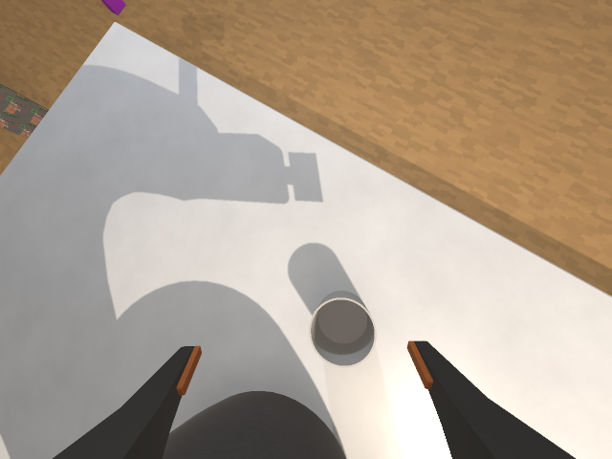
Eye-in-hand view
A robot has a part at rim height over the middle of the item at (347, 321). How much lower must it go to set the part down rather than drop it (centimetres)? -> 6
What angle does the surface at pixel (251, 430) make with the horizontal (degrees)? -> 87
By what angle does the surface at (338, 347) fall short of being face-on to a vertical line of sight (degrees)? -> 89
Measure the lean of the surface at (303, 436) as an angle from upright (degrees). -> 6
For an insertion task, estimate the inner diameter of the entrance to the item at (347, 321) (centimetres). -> 5
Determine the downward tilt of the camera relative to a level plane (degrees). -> 78
